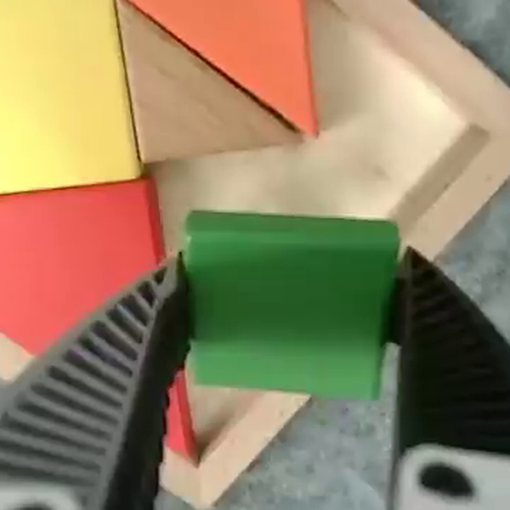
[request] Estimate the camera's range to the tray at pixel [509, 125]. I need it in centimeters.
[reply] 13.3 cm, roughly.
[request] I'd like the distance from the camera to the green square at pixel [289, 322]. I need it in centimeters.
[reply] The camera is 11.3 cm from the green square at pixel [289, 322].
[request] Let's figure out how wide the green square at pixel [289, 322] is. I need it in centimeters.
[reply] Probably around 3.4 cm.
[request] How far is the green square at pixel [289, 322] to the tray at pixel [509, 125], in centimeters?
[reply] About 6.2 cm.
